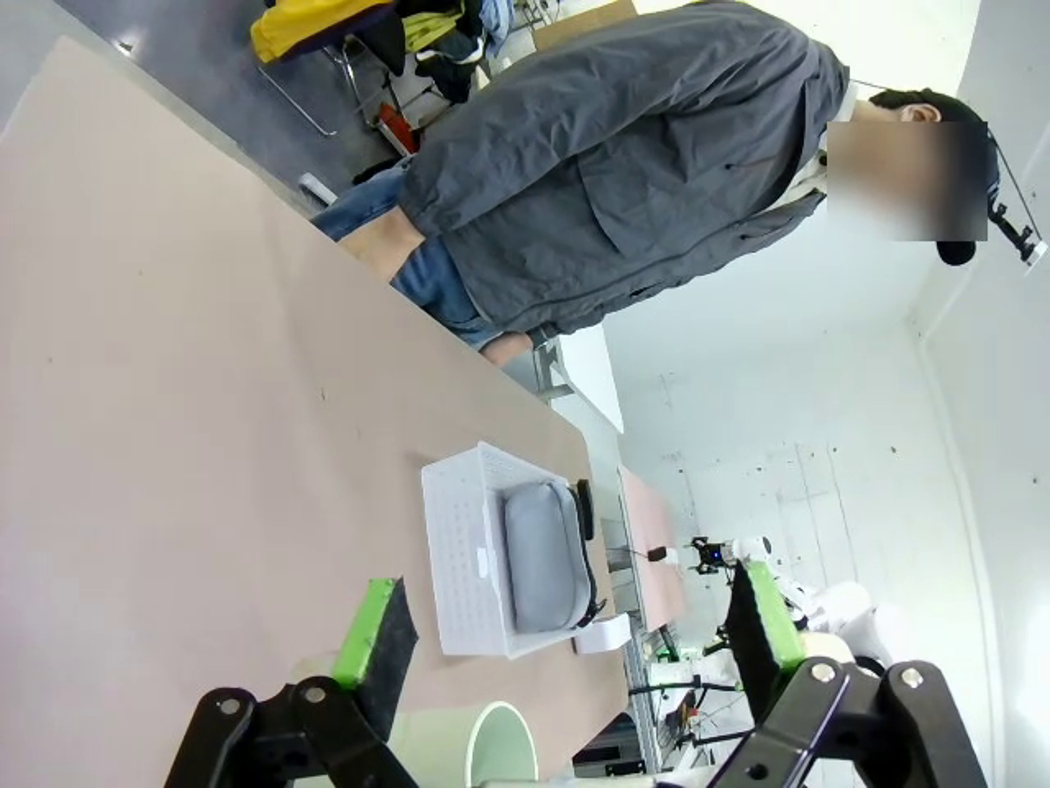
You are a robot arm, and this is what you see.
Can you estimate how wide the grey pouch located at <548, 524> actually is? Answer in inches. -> Maybe 3.8 inches.
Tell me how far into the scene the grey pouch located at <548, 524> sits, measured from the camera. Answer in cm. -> Estimated at 71.9 centimetres.
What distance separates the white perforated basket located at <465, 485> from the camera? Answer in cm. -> About 57.3 centimetres from the camera.
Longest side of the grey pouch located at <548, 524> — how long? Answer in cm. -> I make the grey pouch located at <548, 524> about 18.5 centimetres.
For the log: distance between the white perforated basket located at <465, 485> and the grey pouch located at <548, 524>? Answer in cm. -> Around 18.0 centimetres, point to point.
